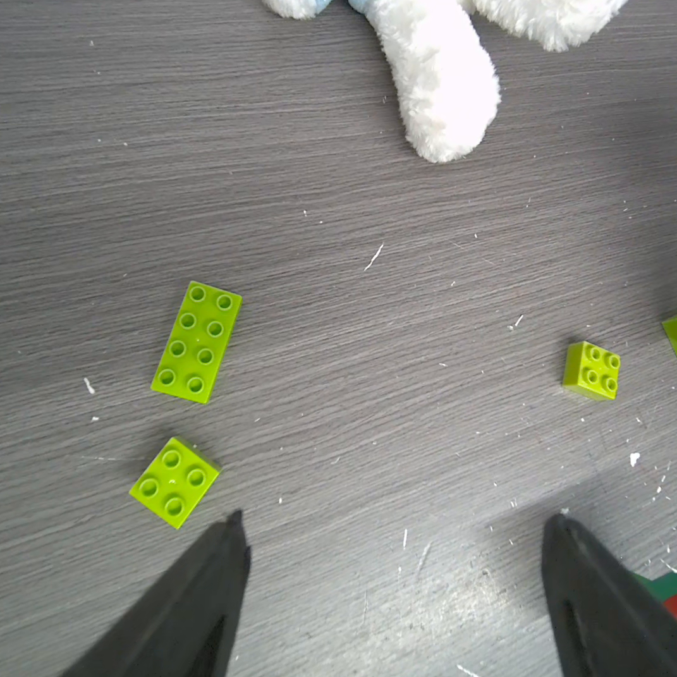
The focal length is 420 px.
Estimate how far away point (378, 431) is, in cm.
27.5
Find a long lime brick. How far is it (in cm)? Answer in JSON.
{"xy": [197, 341], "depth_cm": 25.1}
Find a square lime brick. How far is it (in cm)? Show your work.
Position in the image: (175, 481)
Edge pixels: (151, 464), (199, 501)
Apparent size = √((199 − 151)² + (501 − 464)²) = 61 px
Actual size ≈ 3.1 cm
Distance = focal length × actual size ÷ apparent size = 420 × 3.1 ÷ 61 = 21.3 cm
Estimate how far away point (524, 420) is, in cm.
30.2
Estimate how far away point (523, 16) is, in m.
0.29
